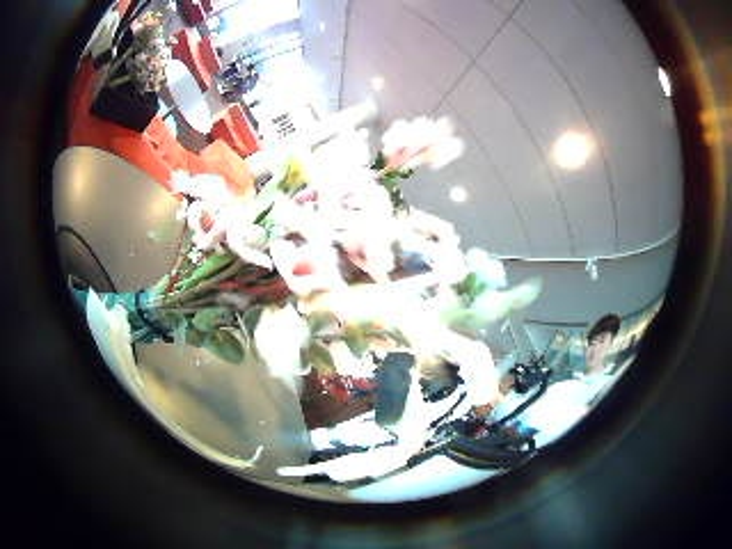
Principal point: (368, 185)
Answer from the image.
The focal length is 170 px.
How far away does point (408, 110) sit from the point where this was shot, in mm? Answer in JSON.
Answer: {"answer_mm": 2461}
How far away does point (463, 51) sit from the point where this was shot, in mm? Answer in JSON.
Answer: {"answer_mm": 1246}
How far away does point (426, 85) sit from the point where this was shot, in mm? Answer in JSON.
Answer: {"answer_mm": 1895}
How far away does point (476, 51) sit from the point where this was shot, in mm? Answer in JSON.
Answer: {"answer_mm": 1135}
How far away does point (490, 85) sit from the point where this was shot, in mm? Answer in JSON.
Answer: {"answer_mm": 1248}
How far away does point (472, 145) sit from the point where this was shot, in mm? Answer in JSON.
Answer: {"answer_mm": 1839}
